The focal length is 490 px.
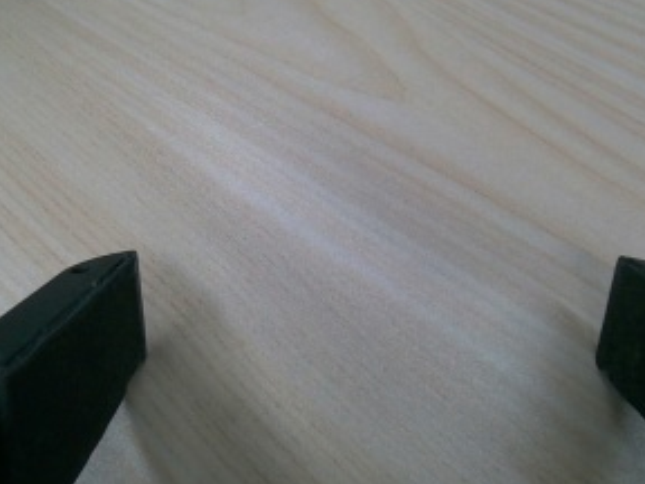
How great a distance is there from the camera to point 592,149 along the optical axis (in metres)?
0.122

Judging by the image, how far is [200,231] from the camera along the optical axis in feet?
0.371

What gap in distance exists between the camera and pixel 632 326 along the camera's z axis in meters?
0.080

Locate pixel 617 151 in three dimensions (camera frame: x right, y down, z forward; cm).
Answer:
(7.4, -2.3, 12.2)

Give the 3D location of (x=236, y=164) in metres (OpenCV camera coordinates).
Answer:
(-0.022, -0.019, 0.121)

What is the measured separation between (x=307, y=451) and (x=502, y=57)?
11.5cm

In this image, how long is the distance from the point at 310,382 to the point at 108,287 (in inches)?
1.76

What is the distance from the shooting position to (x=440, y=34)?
14.0cm

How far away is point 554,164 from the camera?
120 mm

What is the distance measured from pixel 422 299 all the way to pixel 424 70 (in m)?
0.067

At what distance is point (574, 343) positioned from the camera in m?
0.101

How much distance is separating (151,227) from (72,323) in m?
0.053

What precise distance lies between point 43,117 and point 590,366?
0.475ft

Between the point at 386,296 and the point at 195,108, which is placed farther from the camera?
the point at 195,108

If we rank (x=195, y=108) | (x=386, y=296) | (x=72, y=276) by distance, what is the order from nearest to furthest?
(x=72, y=276) < (x=386, y=296) < (x=195, y=108)

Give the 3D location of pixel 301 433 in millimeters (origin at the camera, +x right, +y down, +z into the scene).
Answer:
(-4, 37, 94)

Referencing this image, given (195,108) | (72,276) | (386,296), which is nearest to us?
(72,276)

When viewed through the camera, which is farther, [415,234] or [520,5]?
[520,5]

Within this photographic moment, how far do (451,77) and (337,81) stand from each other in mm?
32

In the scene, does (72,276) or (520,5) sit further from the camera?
(520,5)

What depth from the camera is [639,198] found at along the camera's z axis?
0.116 m

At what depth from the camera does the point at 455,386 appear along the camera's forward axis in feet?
0.320

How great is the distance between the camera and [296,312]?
104 mm
